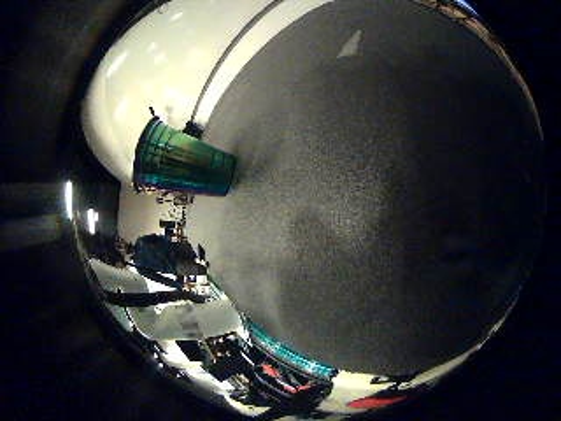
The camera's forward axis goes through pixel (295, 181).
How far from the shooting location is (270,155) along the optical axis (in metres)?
0.123

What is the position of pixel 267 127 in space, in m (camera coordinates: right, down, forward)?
(-0.041, -0.062, 0.143)

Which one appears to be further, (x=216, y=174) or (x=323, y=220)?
(x=216, y=174)

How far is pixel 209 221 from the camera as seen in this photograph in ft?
0.700

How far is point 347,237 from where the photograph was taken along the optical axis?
64mm

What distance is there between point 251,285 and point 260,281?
1.8 centimetres

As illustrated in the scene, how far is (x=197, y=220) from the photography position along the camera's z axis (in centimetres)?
31.3

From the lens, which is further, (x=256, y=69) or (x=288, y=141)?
(x=256, y=69)

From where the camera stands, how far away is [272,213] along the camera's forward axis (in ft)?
0.339

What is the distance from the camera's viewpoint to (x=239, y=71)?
61.7cm

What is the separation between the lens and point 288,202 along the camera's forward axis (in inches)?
3.76

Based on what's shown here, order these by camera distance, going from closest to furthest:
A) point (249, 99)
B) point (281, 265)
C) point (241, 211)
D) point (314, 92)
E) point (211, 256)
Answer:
point (281, 265), point (314, 92), point (241, 211), point (211, 256), point (249, 99)

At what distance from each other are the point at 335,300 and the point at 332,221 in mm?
46

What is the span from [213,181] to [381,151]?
0.178 meters

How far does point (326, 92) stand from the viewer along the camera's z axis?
0.320 ft

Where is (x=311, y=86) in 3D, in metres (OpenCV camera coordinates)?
(0.008, -0.092, 0.113)

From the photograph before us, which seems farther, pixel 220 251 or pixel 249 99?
pixel 249 99

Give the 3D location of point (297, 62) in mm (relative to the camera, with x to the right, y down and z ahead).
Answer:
(-9, -171, 150)

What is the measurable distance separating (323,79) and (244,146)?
5.01 inches

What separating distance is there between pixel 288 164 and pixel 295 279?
84mm

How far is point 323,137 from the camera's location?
8.9cm

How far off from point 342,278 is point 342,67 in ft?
0.518

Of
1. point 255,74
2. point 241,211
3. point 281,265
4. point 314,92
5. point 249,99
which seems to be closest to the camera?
point 281,265
